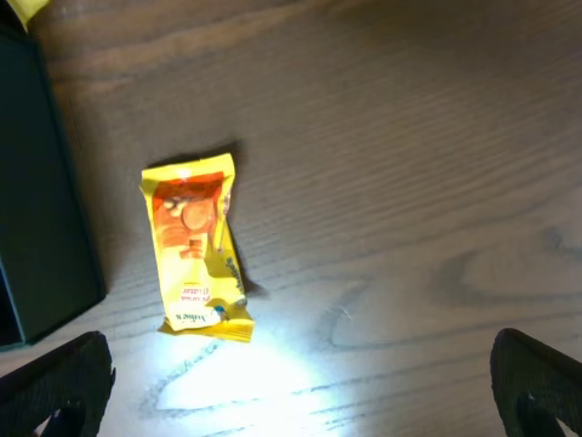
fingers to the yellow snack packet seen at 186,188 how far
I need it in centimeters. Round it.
Around 18 cm, I'd say.
